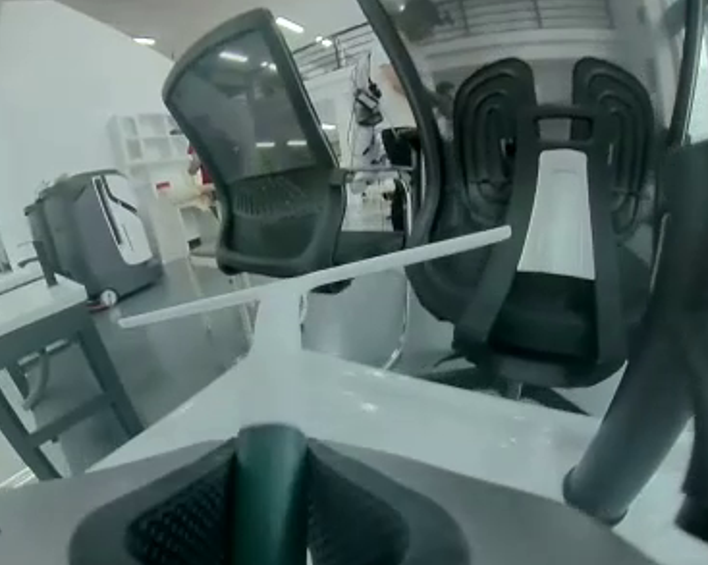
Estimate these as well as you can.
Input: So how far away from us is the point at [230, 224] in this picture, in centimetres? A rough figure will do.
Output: About 87 centimetres.
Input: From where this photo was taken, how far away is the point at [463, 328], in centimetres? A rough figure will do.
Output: About 45 centimetres.
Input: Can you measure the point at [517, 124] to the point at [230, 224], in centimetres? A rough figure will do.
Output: About 79 centimetres.
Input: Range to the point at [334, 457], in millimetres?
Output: About 84 millimetres.
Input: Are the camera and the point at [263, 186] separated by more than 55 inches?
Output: No.
